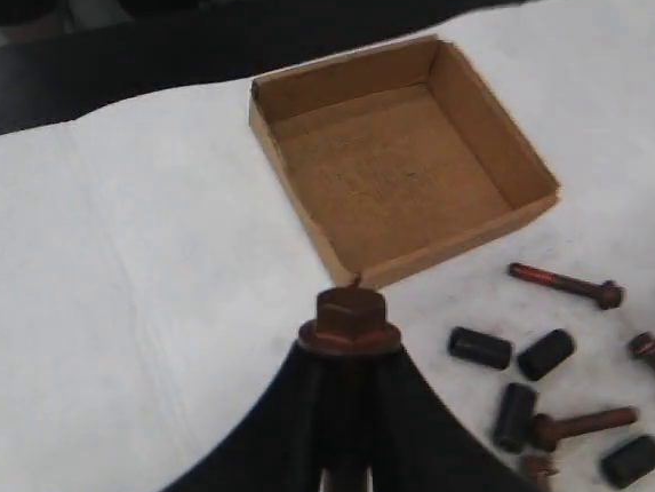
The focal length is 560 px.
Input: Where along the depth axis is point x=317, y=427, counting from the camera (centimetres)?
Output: 9.4 cm
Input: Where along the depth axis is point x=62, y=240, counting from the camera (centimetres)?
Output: 34.4 cm
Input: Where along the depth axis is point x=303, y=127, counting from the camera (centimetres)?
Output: 42.3 cm
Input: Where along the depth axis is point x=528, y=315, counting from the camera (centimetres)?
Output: 38.8 cm
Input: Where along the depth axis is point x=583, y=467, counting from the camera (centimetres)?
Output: 34.3 cm
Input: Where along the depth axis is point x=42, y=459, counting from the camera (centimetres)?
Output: 28.7 cm
